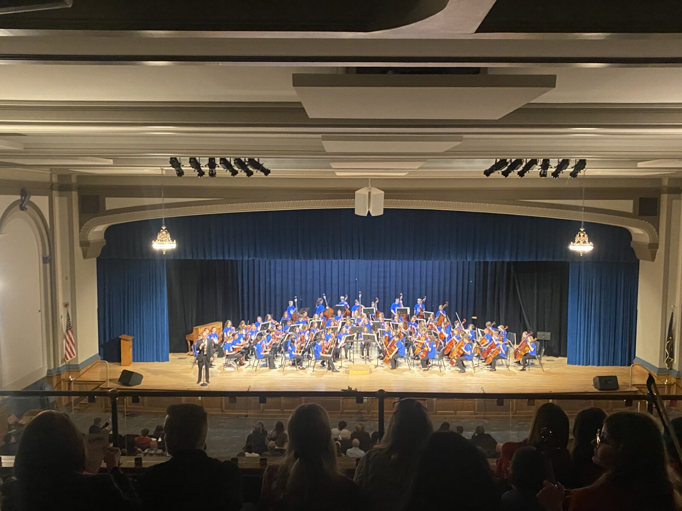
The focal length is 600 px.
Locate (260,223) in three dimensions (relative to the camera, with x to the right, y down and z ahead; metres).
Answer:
(-1.50, -0.59, 11.14)

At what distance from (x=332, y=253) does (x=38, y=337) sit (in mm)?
5200

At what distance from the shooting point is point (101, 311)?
11177mm

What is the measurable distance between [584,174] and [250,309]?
7.84 meters

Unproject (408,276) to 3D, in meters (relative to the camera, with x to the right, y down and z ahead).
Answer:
(1.56, 0.48, 13.78)

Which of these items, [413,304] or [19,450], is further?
[413,304]

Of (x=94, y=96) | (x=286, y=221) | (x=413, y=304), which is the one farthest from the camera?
(x=413, y=304)

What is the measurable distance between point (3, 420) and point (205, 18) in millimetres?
3727

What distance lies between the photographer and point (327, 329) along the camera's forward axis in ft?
36.8

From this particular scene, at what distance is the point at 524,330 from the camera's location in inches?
526

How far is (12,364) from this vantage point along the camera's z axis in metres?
8.12

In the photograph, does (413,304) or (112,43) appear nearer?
(112,43)

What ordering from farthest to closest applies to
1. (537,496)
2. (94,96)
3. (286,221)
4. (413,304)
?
(413,304) > (286,221) > (94,96) > (537,496)

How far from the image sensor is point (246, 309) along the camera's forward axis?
13780mm

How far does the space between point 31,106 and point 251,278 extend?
407 inches

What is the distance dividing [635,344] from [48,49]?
37.1 ft

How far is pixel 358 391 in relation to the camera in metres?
2.44

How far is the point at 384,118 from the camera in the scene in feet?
9.94

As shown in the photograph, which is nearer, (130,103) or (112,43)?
(112,43)

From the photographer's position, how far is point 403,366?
10.5 m

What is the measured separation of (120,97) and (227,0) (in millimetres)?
2139

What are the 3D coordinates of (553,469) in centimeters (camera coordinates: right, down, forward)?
(84, 85, 232)

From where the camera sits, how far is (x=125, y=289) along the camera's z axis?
11639 mm
